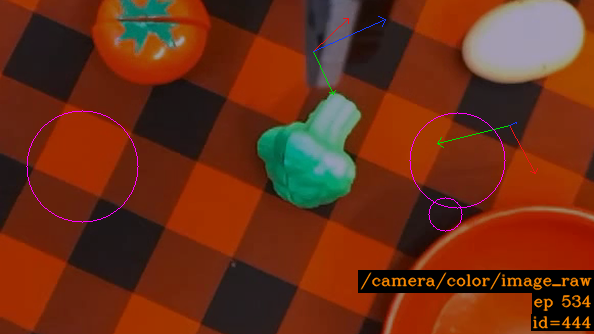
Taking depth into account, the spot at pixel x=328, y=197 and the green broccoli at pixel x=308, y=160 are 29 mm apart.
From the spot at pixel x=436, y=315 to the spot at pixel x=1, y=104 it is 273 mm.
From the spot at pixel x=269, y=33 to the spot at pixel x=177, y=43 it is 65 mm.
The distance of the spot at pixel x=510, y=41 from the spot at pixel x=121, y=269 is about 246 mm.
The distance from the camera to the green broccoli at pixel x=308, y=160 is 376 mm.
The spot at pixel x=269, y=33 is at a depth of 433 mm.
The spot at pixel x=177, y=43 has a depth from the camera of 389 mm.
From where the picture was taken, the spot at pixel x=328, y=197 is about 396 mm away.
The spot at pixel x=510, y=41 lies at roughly 405 mm from the camera.
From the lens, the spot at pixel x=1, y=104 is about 416 mm away.
